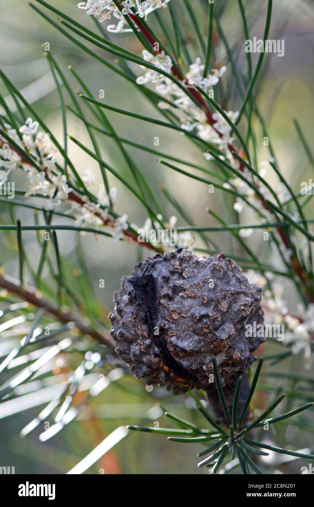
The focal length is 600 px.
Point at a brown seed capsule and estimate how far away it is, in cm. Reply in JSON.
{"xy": [185, 319], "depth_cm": 9.5}
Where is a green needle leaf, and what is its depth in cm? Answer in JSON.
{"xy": [221, 391], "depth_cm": 9.2}
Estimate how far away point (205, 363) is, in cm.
9.5
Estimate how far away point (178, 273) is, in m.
0.10
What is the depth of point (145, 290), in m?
0.10
